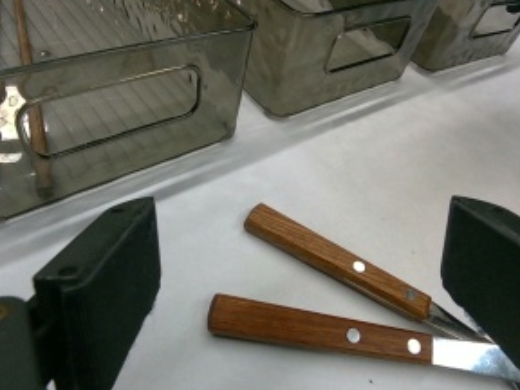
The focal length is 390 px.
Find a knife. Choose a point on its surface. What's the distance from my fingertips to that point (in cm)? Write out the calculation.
Where the fingertips would meet: pixel (303, 217), depth ≈ 11.4 cm
Knife: pixel (242, 318), depth ≈ 16.5 cm
Forward = object depth − fingertip depth = 16.5 − 11.4 = 5.1 cm
Right of the fingertips ≈ -2.1 cm
Down from the fingertips ≈ 4.6 cm
Distance = √(forward² + right² + down²) = √(5.1² + (-2.1)² + 4.6²) = 7.2 cm
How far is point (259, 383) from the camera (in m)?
0.159
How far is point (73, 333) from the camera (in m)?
0.064
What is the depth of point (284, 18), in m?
0.223
